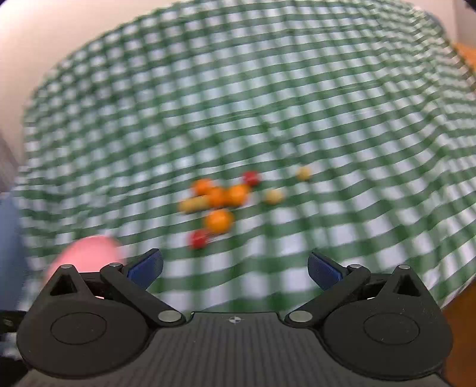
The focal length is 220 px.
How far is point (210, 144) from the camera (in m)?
0.534
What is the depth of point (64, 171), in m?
0.516
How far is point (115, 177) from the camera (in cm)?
55.8
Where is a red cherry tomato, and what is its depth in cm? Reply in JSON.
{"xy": [199, 239], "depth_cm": 35.0}
